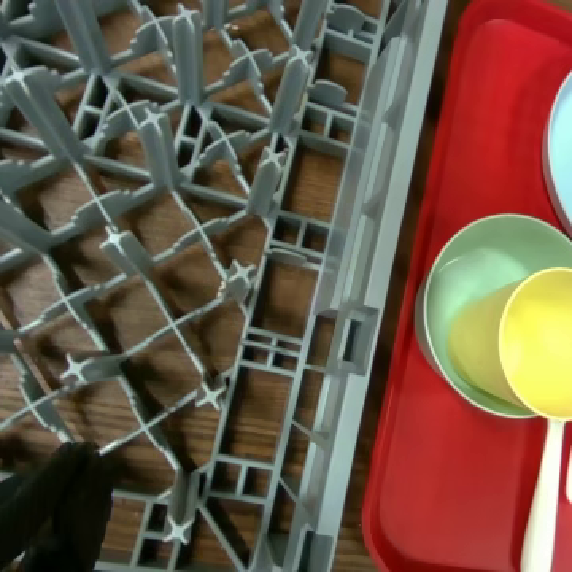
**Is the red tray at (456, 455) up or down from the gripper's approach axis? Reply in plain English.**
For pointing at the red tray at (456, 455), the required vertical shift in the gripper's frame is down.

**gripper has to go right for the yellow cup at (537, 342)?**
Yes.

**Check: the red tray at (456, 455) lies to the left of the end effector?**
No.

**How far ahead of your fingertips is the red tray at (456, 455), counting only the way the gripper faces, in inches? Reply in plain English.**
In the gripper's forward direction, the gap from the tips to the red tray at (456, 455) measures 7.1 inches.

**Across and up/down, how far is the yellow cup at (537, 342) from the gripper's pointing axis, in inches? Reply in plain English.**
In the gripper's own frame, pointing the fingers straight at the yellow cup at (537, 342) calls for a shift of 4.4 inches to the right and 3.9 inches down.

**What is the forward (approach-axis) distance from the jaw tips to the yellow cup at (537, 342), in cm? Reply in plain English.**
Along where the gripper points, the separation between its tips and the yellow cup at (537, 342) is 20.2 centimeters.

